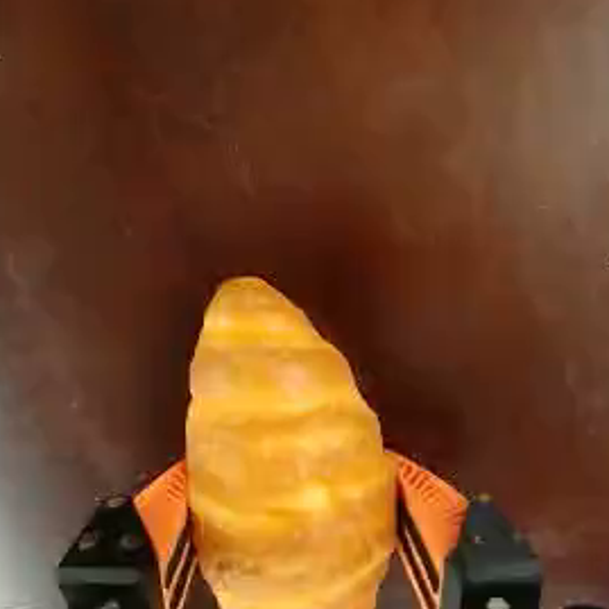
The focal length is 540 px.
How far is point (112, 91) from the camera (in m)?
0.166
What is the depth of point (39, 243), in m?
0.178
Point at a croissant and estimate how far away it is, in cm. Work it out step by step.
Position in the image: (293, 476)
Endpoints: (189, 492), (395, 492)
Span in the image = 395 − 189 = 206 px
Actual span ≈ 6.0 cm
Depth = focal length × actual span ÷ span in the image = 540 × 6.0 ÷ 206 = 15.7 cm
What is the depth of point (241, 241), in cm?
17.4
